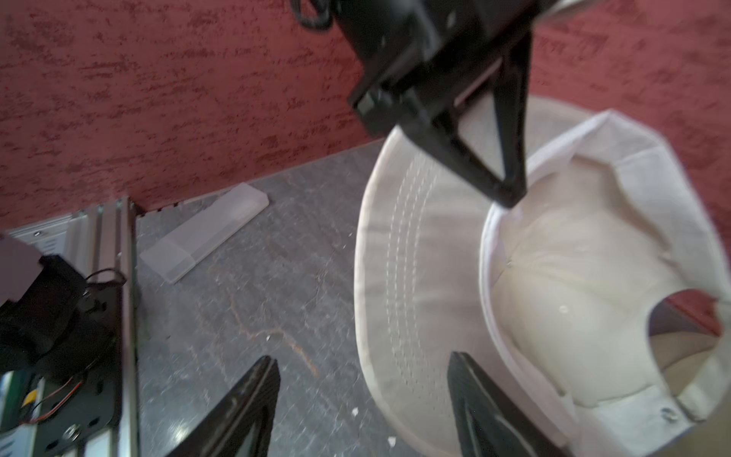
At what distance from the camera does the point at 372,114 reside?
129mm

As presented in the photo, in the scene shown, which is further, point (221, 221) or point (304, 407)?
point (221, 221)

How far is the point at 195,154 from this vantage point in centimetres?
55.1

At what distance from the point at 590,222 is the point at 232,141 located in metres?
0.625

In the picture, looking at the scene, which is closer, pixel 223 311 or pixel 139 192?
pixel 223 311

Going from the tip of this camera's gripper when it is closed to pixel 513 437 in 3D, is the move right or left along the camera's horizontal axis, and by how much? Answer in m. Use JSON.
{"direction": "right", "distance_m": 0.036}

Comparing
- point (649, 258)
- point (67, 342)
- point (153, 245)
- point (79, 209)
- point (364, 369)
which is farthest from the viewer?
point (79, 209)

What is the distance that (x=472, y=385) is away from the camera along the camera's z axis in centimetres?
7.9

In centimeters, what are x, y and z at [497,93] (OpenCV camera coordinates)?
(6.8, -6.1, 12.7)

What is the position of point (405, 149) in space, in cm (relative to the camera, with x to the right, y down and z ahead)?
(2.2, -3.5, 12.8)

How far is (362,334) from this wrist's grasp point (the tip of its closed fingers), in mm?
26

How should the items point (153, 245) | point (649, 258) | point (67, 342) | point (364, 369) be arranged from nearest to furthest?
point (364, 369) → point (649, 258) → point (67, 342) → point (153, 245)

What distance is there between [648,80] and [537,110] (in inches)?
16.07

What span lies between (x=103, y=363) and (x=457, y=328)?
0.426m

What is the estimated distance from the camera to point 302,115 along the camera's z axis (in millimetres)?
630

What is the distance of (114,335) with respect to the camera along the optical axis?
1.116ft

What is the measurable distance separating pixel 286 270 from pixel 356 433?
0.773 ft

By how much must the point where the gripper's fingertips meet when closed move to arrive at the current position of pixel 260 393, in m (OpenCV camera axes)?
(-0.032, -0.002, -0.016)

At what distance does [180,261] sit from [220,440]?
0.425 metres

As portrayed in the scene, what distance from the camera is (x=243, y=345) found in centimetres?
34.6

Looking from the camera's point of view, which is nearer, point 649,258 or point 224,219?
point 649,258

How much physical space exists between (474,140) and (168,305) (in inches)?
17.70

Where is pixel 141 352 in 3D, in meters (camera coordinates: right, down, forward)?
(-0.289, 0.158, 0.337)

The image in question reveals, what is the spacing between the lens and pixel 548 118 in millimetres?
147

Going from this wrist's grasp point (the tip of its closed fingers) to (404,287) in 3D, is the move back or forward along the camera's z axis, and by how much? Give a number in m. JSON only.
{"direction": "forward", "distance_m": 0.035}

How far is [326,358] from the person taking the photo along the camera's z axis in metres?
0.339

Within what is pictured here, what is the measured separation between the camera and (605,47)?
39.2 cm
